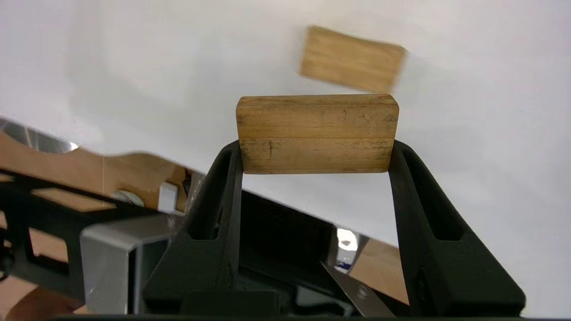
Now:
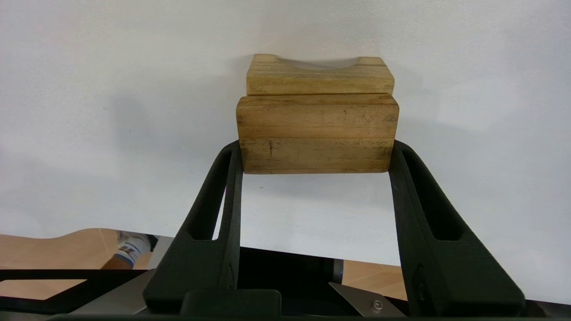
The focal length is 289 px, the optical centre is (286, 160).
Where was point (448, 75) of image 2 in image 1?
[444, 68]
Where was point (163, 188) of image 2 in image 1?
[207, 125]
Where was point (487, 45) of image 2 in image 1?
[475, 49]
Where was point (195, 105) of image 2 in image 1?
[253, 58]
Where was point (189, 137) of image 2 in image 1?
[241, 84]
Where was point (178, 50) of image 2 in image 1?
[253, 13]
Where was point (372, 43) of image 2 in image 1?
[392, 33]
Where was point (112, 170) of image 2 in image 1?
[173, 102]
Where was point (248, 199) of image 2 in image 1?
hidden
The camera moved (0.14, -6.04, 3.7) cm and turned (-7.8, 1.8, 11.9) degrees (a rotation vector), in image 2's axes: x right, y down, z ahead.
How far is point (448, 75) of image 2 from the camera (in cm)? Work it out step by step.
Same point in image 1: (444, 68)
Lens distortion: small
With the camera's turn undone = (444, 68) rotated by (7.8, -1.8, -11.9) degrees = (414, -7)
Disparity in y = -7 - 75 = -82 px
Pixels from centre = -7 - 160 = -167 px
Depth = (focal length * move down - pixels from centre * move ahead) / disparity = (289 * (-6.04) - (-167) * 3.7) / (-82) = (-1745.56 - (-617.9)) / (-82) = -1127.66 / (-82) = 13.8 cm
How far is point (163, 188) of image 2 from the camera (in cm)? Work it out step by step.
Same point in image 1: (207, 125)
Lens distortion: small
With the camera's turn undone = (207, 125) rotated by (7.8, -1.8, -11.9) degrees = (185, 103)
Disparity in y = 103 - 188 = -85 px
Pixels from centre = 103 - 160 = -57 px
Depth = (focal length * move down - pixels from centre * move ahead) / disparity = (289 * (-6.04) - (-57) * 3.7) / (-85) = (-1745.56 - (-210.9)) / (-85) = -1534.66 / (-85) = 18.1 cm
